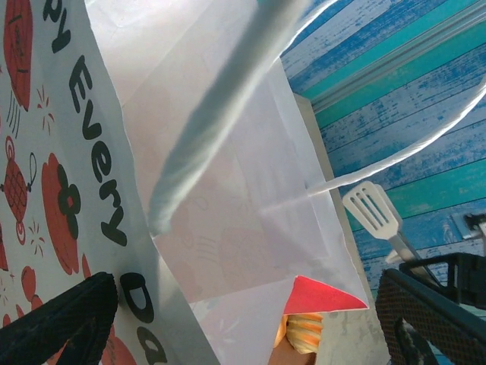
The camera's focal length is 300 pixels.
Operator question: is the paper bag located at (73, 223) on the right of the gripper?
nope

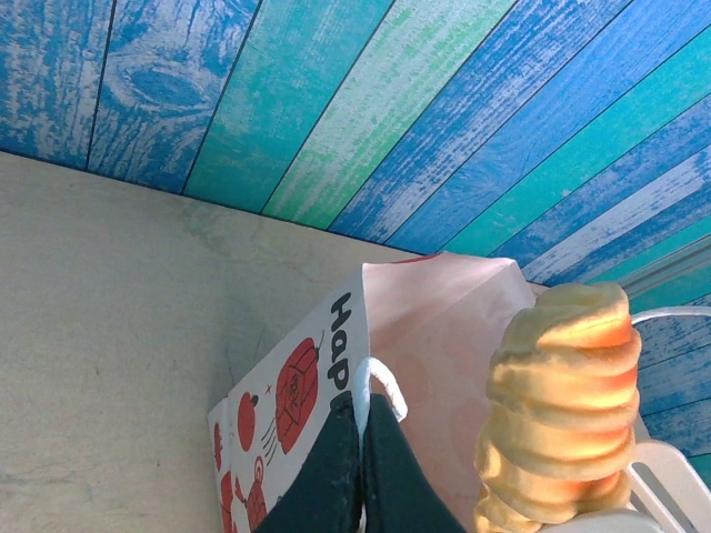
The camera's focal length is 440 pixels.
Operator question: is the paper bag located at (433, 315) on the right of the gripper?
yep

